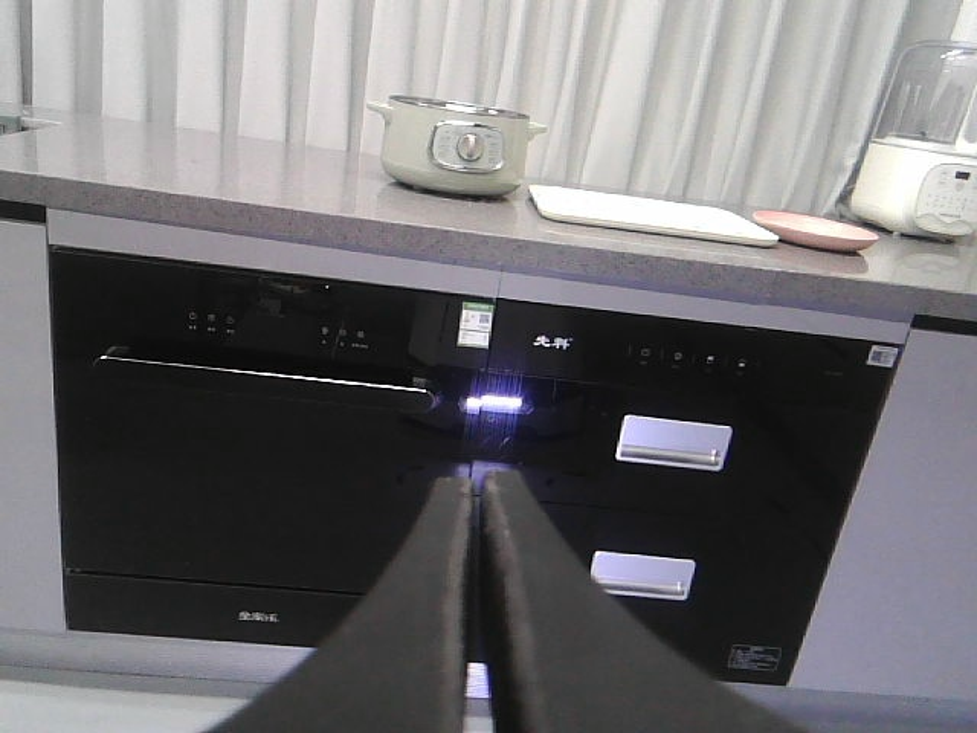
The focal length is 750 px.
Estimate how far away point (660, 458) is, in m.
1.137
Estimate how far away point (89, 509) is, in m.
1.111
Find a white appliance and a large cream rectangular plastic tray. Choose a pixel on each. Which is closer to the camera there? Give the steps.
White appliance: pixel (918, 171), depth ≈ 143.4 cm
Large cream rectangular plastic tray: pixel (561, 205), depth ≈ 121.3 cm
Depths: 121.3 < 143.4
Answer: large cream rectangular plastic tray
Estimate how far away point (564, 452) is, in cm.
112.6
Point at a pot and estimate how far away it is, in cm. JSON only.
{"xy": [443, 145], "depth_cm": 116.0}
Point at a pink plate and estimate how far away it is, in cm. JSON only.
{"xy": [805, 229], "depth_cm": 120.6}
